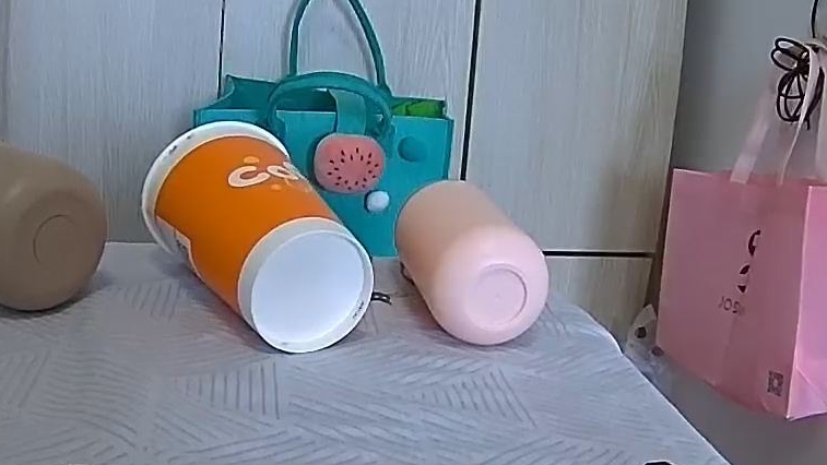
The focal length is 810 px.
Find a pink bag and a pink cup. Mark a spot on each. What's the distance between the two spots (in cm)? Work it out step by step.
Pink bag: at (754, 282), depth ~ 88.9 cm
Pink cup: at (472, 263), depth ~ 36.4 cm
Difference across the image ~ 41.8 cm
Depth difference = 88.9 - 36.4 = 52.5 cm
Distance = sqrt(difference across the image**2 + depth difference**2) = sqrt(41.8**2 + 52.5**2) = 67.1 cm
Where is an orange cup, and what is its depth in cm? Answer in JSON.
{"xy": [251, 235], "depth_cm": 34.5}
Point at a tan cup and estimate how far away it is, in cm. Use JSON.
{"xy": [2, 219], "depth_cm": 33.8}
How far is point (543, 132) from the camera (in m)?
1.169
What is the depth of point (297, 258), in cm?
33.8
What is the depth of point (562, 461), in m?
0.283
